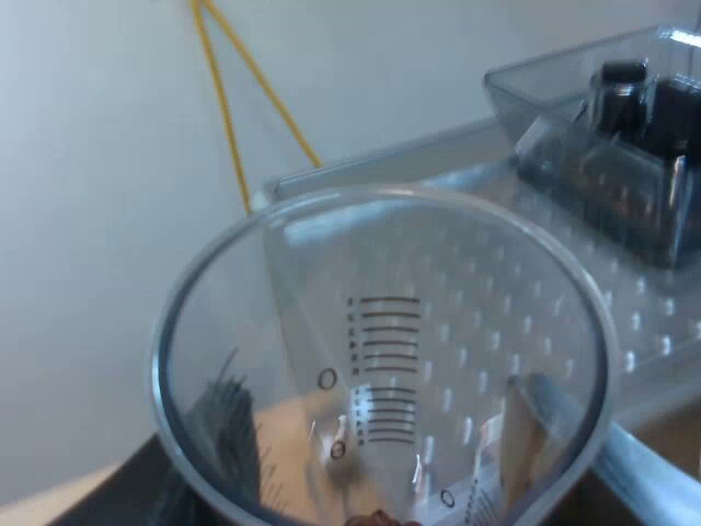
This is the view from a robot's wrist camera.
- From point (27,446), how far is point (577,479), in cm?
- I get 125.0 centimetres.
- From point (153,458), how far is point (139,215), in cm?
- I get 100.3 centimetres.
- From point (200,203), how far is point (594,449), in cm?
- I get 102.8 centimetres.
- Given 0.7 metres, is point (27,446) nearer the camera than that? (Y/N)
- N
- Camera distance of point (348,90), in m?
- Depth: 1.075 metres.
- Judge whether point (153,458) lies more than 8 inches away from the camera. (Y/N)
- N
